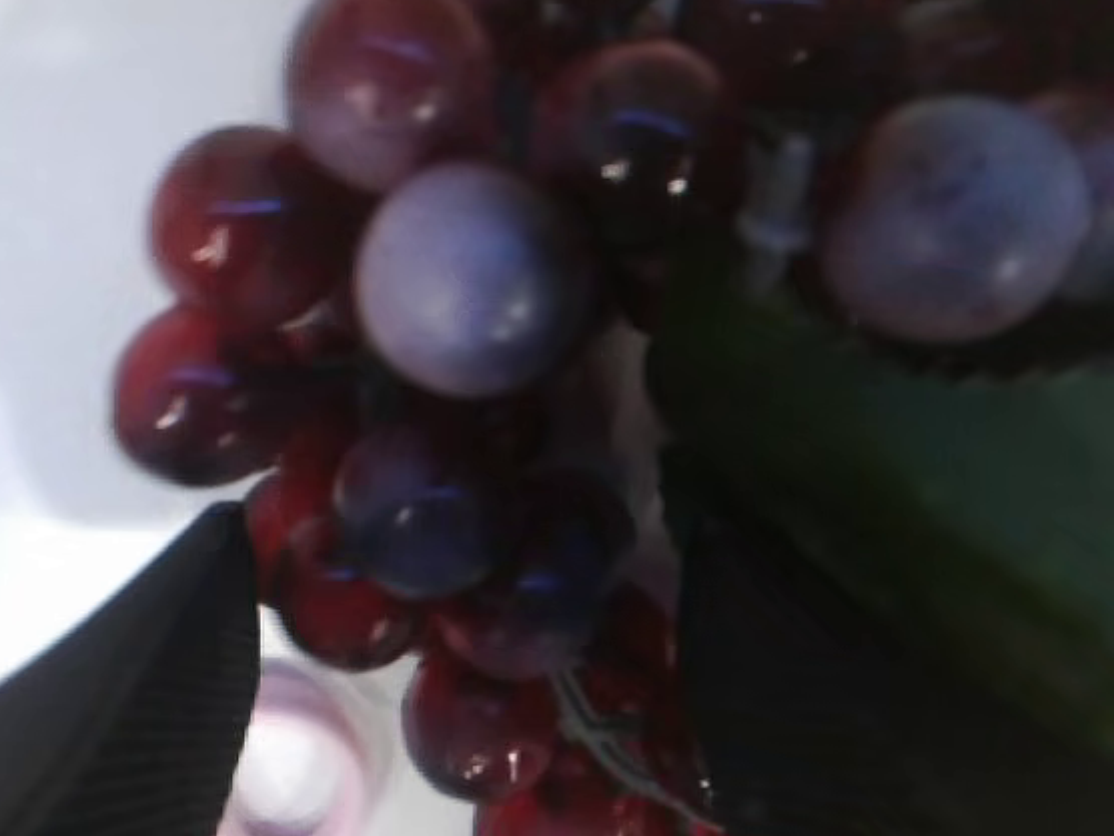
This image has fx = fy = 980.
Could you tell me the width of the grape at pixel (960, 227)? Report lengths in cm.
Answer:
~1.6 centimetres
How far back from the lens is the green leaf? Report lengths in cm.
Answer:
~7.8 centimetres
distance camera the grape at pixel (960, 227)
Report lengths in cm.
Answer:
~6.9 centimetres
